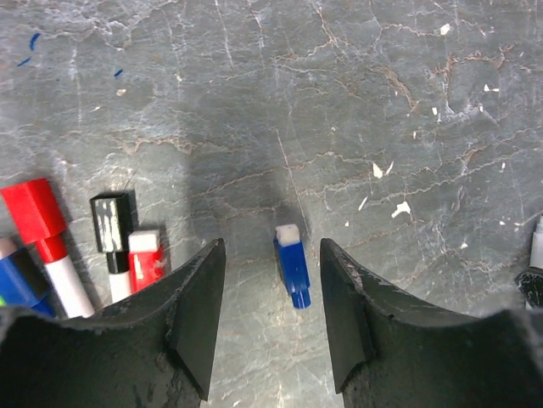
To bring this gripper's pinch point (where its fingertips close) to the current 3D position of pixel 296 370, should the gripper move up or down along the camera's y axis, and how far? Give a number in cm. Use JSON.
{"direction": "down", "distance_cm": 7.1}

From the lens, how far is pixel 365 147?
0.532ft

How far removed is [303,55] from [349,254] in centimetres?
9.9

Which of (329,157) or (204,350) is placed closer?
(204,350)

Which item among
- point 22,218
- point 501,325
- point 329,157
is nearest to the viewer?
point 501,325

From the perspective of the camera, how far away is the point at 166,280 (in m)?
0.10

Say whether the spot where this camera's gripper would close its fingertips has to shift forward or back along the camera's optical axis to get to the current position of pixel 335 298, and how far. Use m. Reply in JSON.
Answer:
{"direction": "back", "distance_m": 0.041}

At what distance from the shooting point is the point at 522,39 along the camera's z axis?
16.8cm

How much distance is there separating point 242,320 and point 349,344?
88 millimetres

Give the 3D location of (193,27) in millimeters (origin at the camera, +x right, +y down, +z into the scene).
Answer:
(-35, -74, 138)

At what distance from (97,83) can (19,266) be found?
80mm

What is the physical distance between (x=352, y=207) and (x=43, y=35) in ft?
0.49

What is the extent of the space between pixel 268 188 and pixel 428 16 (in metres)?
0.11

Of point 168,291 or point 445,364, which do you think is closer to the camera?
point 445,364

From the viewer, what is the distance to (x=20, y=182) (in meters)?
0.14

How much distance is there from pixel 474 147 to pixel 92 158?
0.19 metres

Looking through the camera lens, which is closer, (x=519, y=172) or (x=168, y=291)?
(x=168, y=291)

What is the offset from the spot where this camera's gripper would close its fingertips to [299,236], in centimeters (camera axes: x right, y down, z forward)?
(1.4, -0.3, 1.5)

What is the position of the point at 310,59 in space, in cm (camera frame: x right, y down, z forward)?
(1.5, -6.5, 14.9)

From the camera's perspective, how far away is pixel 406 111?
0.535 feet

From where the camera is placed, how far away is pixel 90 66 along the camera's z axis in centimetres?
13.3

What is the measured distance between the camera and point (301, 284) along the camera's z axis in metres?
0.15

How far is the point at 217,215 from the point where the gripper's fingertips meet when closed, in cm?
2.9

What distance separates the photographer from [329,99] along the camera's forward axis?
15.4 cm

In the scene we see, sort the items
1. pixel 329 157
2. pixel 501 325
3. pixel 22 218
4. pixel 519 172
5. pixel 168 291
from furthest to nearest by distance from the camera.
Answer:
1. pixel 519 172
2. pixel 329 157
3. pixel 22 218
4. pixel 168 291
5. pixel 501 325

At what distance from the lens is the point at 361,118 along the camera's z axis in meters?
0.16

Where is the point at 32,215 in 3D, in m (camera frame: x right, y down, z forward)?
(-0.096, 0.005, 0.128)
